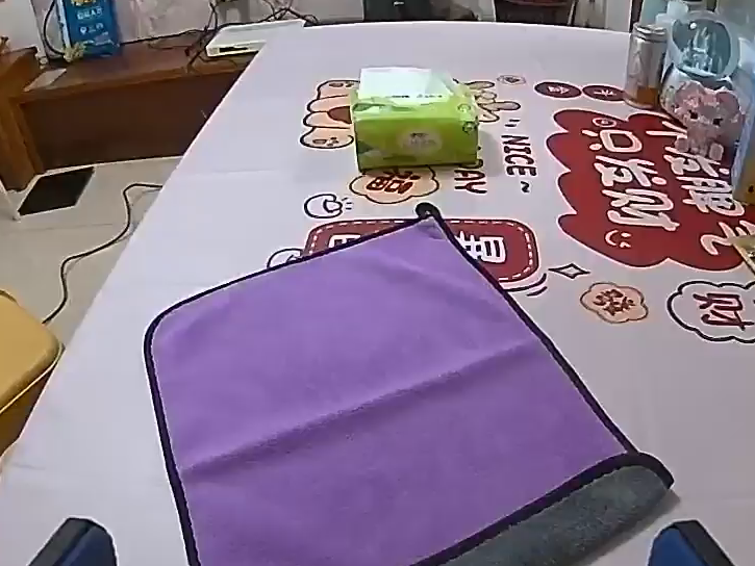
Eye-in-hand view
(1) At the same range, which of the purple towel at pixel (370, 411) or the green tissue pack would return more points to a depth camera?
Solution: the purple towel
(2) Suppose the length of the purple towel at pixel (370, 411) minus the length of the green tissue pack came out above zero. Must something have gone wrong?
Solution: no
